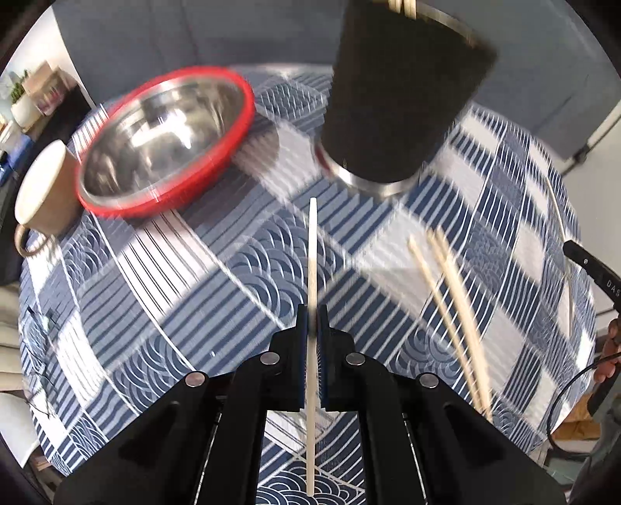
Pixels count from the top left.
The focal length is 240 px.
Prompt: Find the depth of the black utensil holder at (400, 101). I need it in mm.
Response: 120

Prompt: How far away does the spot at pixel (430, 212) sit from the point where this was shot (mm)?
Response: 224

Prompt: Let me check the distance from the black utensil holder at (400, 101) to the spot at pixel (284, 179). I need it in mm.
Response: 127

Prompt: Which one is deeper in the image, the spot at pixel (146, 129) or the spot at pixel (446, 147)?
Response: spot at pixel (446, 147)

